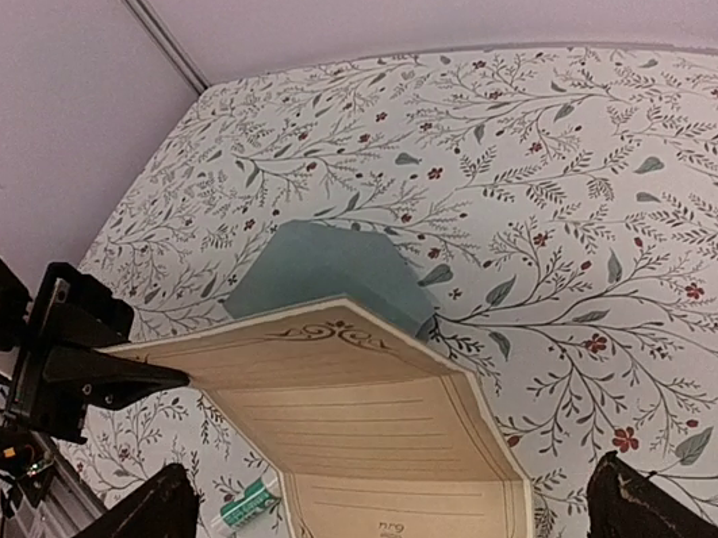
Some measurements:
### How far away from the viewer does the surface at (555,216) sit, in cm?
37.6 cm.

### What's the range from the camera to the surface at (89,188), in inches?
30.6 in.

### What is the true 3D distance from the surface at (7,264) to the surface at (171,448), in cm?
52.8 cm.

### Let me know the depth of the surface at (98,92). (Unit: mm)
750 mm.

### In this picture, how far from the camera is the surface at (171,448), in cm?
42.3 cm.

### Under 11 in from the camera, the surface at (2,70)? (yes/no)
No.

